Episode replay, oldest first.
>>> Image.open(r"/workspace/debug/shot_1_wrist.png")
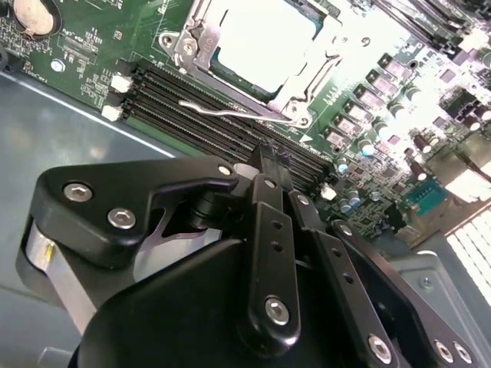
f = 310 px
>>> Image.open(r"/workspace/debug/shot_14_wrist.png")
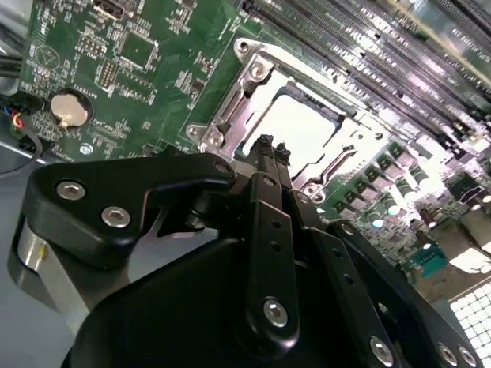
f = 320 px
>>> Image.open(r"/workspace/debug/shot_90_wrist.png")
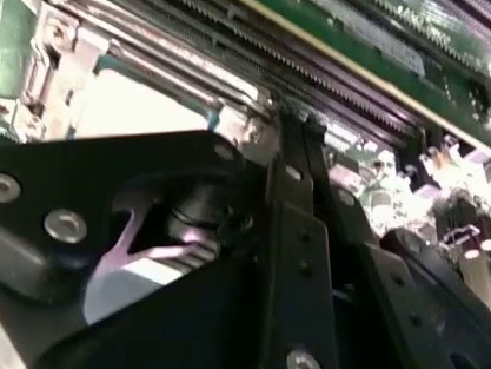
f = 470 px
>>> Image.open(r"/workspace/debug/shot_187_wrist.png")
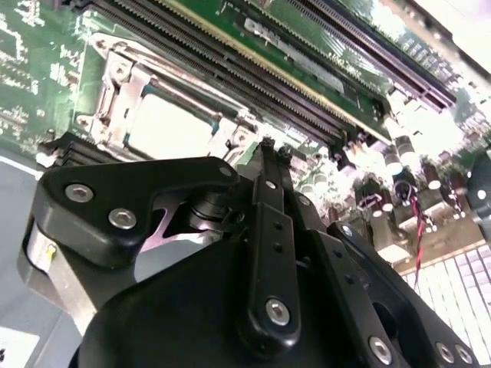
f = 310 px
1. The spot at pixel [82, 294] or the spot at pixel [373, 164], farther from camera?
The spot at pixel [373, 164].
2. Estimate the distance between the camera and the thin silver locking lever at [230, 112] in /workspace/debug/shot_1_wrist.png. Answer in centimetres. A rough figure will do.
19 centimetres.
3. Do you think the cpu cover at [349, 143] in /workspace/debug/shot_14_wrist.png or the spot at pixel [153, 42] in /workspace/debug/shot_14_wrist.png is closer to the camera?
The spot at pixel [153, 42] in /workspace/debug/shot_14_wrist.png.
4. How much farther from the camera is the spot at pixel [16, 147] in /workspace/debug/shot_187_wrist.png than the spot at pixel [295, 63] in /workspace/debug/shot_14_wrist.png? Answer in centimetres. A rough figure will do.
5 centimetres.
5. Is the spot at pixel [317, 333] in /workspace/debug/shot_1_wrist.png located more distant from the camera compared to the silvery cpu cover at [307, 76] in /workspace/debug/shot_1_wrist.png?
Nope.
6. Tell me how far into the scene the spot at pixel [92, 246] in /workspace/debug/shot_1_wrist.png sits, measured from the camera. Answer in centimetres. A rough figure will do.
7 centimetres.
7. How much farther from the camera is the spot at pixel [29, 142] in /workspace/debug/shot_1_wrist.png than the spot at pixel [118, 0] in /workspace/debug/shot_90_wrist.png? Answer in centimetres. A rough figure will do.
5 centimetres.
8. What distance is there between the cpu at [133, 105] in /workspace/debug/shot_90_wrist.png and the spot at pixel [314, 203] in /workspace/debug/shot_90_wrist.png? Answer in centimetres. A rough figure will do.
7 centimetres.
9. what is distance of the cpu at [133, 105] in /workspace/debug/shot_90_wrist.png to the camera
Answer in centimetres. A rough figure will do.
15 centimetres.
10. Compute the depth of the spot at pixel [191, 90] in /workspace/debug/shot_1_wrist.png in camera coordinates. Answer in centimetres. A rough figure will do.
18 centimetres.
